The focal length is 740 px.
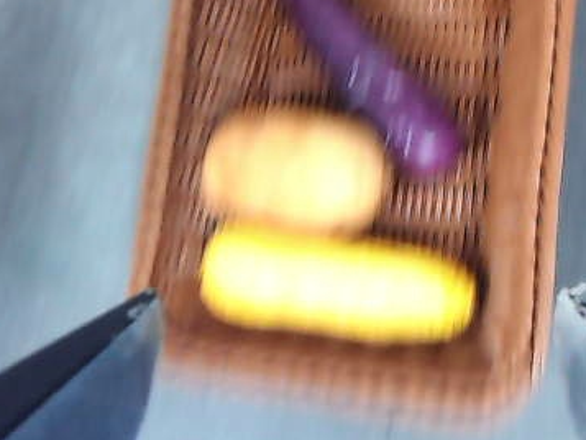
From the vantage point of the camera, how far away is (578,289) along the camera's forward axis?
351 mm

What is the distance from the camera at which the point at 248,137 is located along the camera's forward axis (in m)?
0.34

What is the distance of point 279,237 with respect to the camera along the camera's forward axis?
0.36m

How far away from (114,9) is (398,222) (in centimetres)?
22.4

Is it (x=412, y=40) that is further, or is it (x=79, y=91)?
(x=79, y=91)

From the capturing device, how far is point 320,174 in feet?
1.07

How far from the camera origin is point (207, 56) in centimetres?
37.3

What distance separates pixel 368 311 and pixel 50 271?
21.0 cm

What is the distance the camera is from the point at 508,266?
0.32m

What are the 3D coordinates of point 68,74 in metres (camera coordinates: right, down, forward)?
(-0.136, -0.089, 0.463)

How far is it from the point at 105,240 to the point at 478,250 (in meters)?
0.22

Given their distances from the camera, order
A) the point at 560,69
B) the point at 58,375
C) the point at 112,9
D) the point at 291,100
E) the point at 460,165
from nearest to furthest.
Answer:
the point at 58,375
the point at 560,69
the point at 460,165
the point at 291,100
the point at 112,9

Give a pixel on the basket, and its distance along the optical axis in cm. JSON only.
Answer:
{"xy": [549, 23], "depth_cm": 31.0}

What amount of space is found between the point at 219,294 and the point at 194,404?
89 mm

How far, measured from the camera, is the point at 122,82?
17.73 inches

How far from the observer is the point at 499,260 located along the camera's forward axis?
334 mm

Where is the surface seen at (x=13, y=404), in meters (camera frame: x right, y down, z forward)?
(-0.032, 0.021, 0.092)

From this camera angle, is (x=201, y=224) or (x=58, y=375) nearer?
(x=58, y=375)
